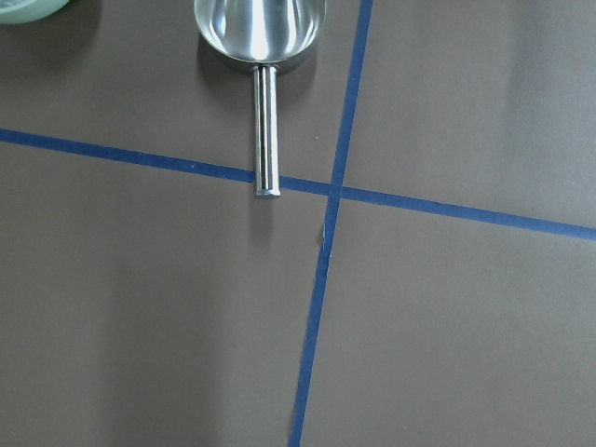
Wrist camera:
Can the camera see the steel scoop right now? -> Yes.
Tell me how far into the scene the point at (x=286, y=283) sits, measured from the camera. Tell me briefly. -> The point at (x=286, y=283) sits about 0.352 metres away.
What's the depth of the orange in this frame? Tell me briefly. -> This image doesn't seem to have an orange in it.
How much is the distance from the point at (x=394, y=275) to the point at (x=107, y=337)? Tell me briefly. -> Somewhere around 0.237 metres.
